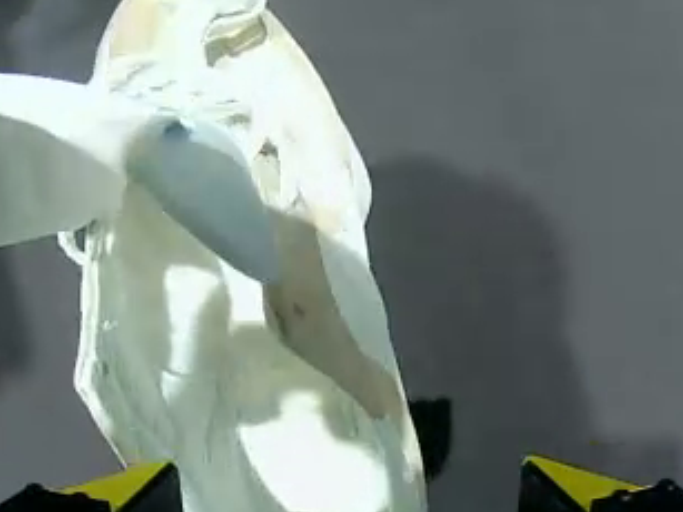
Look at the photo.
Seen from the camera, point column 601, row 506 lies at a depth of 0.065 m.
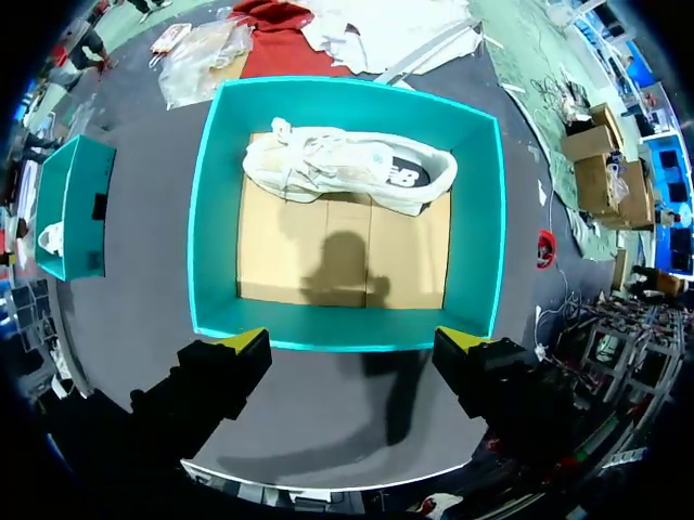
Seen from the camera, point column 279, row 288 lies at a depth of 0.345 m.
